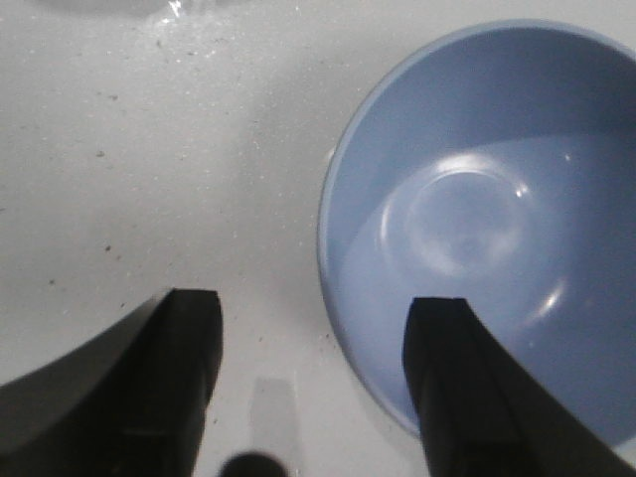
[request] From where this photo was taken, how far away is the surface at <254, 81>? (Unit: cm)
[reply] 20.3cm.
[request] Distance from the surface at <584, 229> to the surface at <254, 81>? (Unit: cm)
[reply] 14.6cm.
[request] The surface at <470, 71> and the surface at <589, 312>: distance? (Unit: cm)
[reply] 10.2cm.
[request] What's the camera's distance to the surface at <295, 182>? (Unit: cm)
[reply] 20.2cm.
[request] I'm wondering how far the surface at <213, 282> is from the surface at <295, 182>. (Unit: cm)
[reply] 5.3cm.
